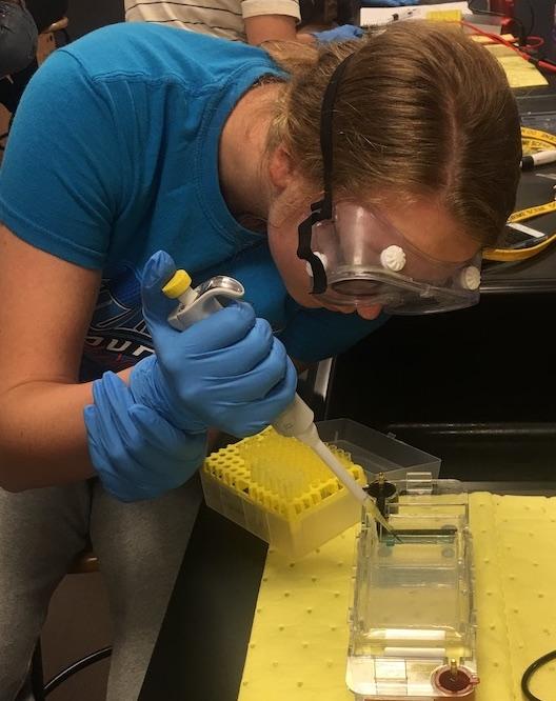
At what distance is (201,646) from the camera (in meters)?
0.81

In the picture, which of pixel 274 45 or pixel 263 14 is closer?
pixel 274 45

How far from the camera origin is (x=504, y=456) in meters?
1.31

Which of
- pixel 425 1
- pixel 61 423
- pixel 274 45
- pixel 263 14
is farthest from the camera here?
pixel 425 1

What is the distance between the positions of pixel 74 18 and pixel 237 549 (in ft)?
13.1

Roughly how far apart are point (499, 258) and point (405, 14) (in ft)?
4.57

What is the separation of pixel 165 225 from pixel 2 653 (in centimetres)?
61

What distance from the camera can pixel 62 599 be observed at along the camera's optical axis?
74.9 inches

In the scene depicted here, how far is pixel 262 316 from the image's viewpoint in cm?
110

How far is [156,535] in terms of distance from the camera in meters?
1.06

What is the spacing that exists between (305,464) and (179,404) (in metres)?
0.22

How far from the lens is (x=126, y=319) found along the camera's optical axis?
1.08 metres

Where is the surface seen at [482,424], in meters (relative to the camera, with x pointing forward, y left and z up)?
(1.35, -0.34, -0.12)

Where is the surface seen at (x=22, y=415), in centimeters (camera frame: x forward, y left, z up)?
(93, 29, -7)

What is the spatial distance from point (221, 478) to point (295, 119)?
1.34 ft

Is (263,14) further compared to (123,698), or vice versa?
(263,14)

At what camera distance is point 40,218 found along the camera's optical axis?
0.91 metres

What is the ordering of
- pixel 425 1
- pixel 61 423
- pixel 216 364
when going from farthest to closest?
pixel 425 1 > pixel 61 423 > pixel 216 364

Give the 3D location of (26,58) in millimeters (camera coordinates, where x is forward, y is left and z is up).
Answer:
(2447, 754, 877)

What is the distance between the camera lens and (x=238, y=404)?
2.57 feet

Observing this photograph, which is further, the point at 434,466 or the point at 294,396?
the point at 434,466

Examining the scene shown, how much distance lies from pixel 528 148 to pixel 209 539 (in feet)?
3.36

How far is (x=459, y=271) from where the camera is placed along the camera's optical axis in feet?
2.77
